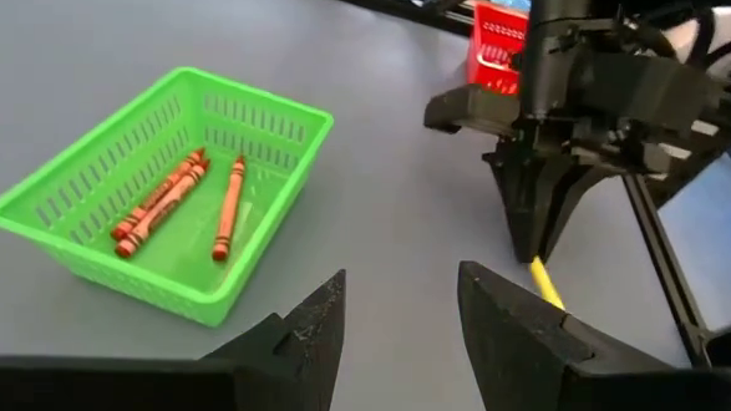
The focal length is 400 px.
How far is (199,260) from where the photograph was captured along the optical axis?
0.235 m

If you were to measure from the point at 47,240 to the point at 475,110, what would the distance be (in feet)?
0.692

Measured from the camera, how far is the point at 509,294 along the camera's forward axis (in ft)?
0.269

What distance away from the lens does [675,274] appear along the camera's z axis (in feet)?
1.037

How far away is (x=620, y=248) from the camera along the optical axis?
1.071 feet

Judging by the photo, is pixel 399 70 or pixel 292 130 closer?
pixel 292 130

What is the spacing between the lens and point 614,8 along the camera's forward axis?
25.2 cm

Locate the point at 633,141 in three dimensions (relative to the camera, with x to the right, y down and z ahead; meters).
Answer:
(0.177, -0.043, 0.270)

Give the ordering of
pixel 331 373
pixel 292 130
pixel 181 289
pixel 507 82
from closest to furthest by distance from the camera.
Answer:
1. pixel 331 373
2. pixel 181 289
3. pixel 292 130
4. pixel 507 82

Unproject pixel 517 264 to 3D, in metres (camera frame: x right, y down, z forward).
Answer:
(0.109, 0.042, 0.290)

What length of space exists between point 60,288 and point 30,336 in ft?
0.090

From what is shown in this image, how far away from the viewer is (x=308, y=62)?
0.414 metres

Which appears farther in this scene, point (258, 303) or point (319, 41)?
point (319, 41)

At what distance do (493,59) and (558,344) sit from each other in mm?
493

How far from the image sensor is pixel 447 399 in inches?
8.45

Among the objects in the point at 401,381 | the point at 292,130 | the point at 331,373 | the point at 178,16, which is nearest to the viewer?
the point at 331,373

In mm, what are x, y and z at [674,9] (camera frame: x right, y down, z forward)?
(171, -109, 227)

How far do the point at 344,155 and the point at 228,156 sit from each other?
0.299 feet

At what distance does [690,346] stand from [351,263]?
232 mm

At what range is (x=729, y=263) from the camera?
1.623m

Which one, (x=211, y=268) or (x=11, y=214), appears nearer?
(x=11, y=214)

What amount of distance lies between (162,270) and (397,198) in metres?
0.169

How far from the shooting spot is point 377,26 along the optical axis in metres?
0.504
